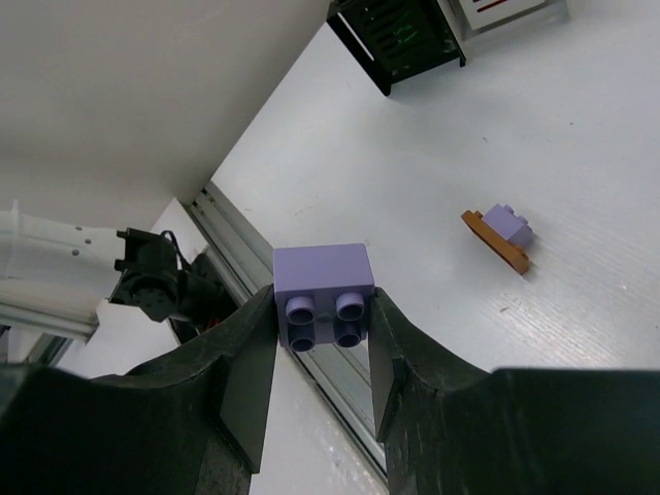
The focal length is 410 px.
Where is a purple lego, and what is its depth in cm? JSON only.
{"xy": [324, 283], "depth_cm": 12.9}
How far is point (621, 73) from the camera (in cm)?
35.1
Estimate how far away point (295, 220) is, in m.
0.539
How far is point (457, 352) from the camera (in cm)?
34.1
